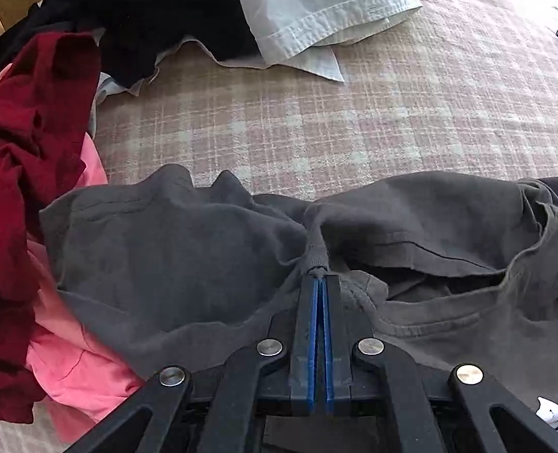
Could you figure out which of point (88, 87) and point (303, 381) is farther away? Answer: Point (88, 87).
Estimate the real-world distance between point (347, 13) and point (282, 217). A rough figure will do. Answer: 18cm.
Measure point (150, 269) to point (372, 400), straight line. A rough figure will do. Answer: 13cm.
